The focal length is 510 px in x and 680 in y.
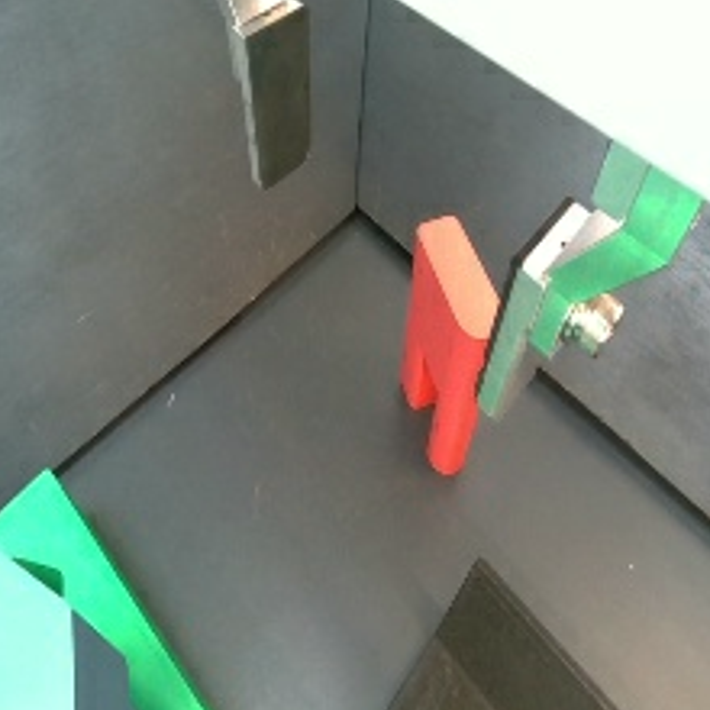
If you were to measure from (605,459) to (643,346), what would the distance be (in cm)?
5.7

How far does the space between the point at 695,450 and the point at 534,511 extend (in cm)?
9.5

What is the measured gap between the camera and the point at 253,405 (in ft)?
1.09

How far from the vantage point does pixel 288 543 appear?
291 millimetres

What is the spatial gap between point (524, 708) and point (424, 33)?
34.0 centimetres

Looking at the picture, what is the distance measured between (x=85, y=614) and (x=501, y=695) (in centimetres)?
19.7

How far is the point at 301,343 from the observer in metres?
0.36

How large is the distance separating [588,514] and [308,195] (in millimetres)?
253

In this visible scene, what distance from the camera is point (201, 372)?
1.130 ft

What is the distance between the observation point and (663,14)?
0.06 m

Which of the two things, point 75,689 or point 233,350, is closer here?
point 75,689

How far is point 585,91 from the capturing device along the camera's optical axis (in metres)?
0.07

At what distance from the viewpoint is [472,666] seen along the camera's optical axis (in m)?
0.25

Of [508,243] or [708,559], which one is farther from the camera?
[508,243]

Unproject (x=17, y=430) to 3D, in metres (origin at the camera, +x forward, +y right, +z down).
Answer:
(0.289, -0.197, 0.033)

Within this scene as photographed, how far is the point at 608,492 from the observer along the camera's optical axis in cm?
30.8

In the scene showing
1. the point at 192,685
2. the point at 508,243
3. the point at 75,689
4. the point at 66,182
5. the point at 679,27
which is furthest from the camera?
the point at 508,243

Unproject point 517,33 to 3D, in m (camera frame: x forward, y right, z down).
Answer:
(0.074, 0.024, -0.035)

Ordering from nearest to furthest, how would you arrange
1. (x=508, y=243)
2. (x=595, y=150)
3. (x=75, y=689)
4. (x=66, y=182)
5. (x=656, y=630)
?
1. (x=75, y=689)
2. (x=656, y=630)
3. (x=66, y=182)
4. (x=595, y=150)
5. (x=508, y=243)

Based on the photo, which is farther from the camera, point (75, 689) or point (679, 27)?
point (75, 689)

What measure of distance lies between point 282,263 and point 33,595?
0.27 metres

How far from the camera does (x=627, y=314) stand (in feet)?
1.02

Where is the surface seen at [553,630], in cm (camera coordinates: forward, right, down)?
(27.1, 10.7, 11.1)
